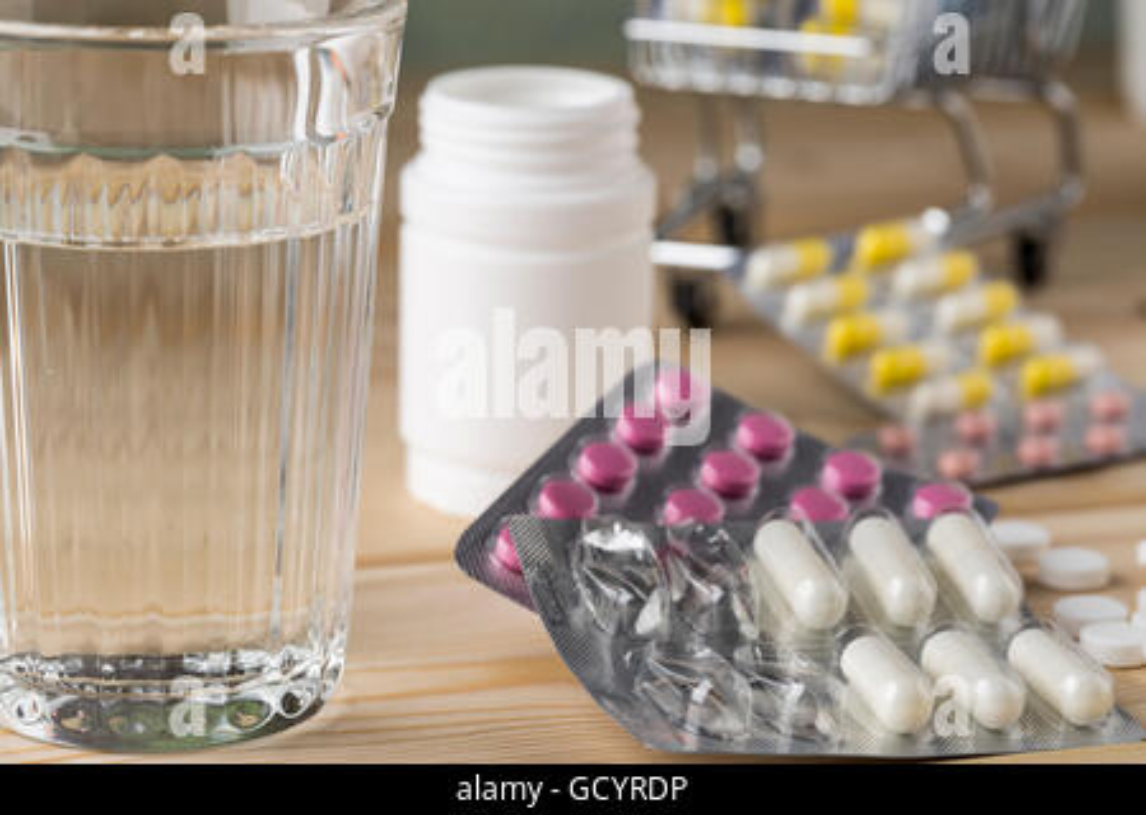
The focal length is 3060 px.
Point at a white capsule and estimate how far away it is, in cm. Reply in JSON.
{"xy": [800, 574], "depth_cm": 47.0}
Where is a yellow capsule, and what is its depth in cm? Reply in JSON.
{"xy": [1017, 340], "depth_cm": 60.5}
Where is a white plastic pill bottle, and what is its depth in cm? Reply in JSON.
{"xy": [513, 266], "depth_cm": 52.3}
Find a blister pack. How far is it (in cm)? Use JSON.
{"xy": [691, 472], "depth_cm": 51.5}
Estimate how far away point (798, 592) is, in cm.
46.8
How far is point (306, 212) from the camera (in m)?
0.436
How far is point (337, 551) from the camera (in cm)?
45.8
